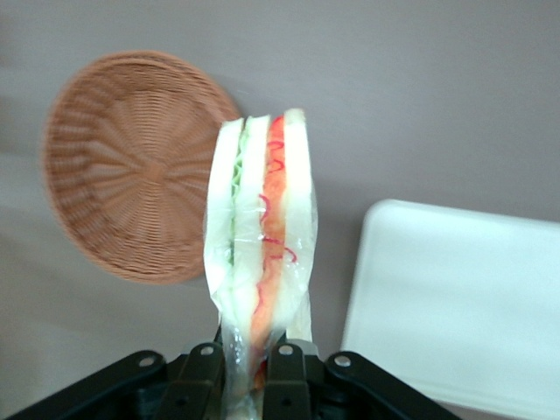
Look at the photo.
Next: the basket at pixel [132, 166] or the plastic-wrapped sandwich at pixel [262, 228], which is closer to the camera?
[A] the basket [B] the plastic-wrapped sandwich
[B]

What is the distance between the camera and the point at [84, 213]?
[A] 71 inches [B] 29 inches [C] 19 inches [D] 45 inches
[C]

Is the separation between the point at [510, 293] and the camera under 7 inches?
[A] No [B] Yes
[A]

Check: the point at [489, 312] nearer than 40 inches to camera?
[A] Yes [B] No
[A]

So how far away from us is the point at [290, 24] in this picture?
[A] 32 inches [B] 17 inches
[B]

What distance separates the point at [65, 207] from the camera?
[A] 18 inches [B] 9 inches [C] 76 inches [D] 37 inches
[A]

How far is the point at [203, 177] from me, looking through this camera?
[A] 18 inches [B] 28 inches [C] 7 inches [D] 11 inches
[A]

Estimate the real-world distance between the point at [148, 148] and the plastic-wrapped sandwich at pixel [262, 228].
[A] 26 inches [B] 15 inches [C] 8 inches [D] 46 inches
[B]

